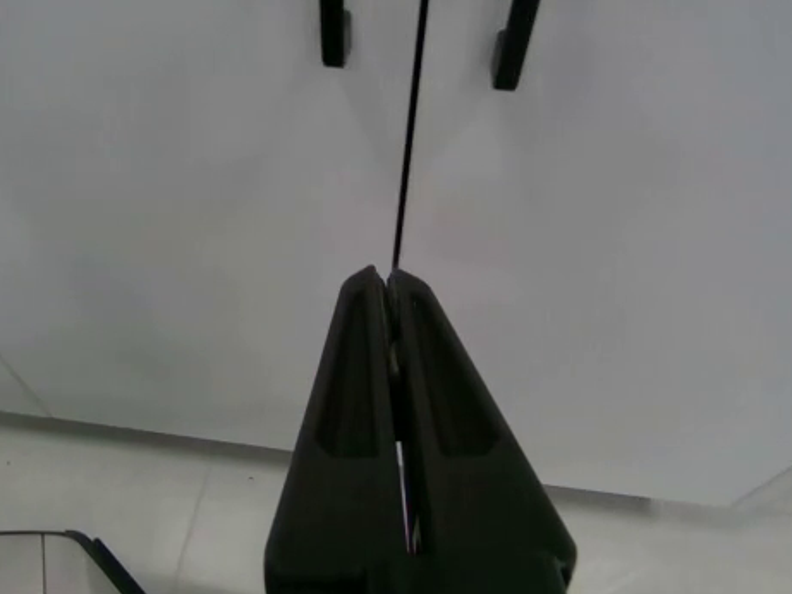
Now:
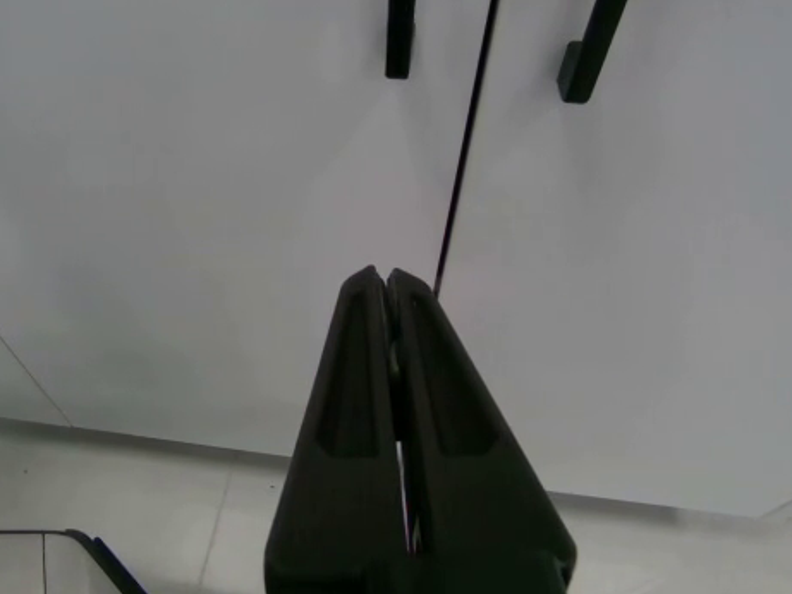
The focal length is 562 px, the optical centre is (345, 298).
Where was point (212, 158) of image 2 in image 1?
[167, 146]
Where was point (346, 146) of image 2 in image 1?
[294, 134]
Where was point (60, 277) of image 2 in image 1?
[30, 265]
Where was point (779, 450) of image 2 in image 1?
[739, 440]
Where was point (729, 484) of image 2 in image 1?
[695, 475]
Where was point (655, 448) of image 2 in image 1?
[619, 438]
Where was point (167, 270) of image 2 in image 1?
[132, 258]
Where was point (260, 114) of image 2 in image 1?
[209, 102]
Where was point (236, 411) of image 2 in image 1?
[210, 401]
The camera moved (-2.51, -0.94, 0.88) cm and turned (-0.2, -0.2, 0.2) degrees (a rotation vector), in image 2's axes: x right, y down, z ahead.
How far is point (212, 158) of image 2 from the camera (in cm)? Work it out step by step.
In image 1: (167, 146)
Lens distortion: small
Corrected for the turn = (167, 146) rotated by (0.2, 0.2, -0.2) degrees = (168, 145)
Shift in x = 168 − 212 = -44 px
Pixels from centre = 168 − 345 = -177 px
Depth = (focal length × move right − pixels from centre × move ahead) ÷ shift = (562 × (-2.51) − (-177) × 0.88) ÷ (-44) = (-1410.62 − (-155.76)) ÷ (-44) = -1254.86 ÷ (-44) = 28.5 cm
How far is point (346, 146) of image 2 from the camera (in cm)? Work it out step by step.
In image 1: (294, 134)
Lens distortion: small
Corrected for the turn = (294, 134) rotated by (0.2, 0.2, -0.2) degrees = (295, 132)
Shift in x = 295 − 346 = -51 px
Pixels from centre = 295 − 345 = -50 px
Depth = (focal length × move right − pixels from centre × move ahead) ÷ shift = (562 × (-2.51) − (-50) × 0.88) ÷ (-51) = (-1410.62 − (-44)) ÷ (-51) = -1366.62 ÷ (-51) = 26.8 cm
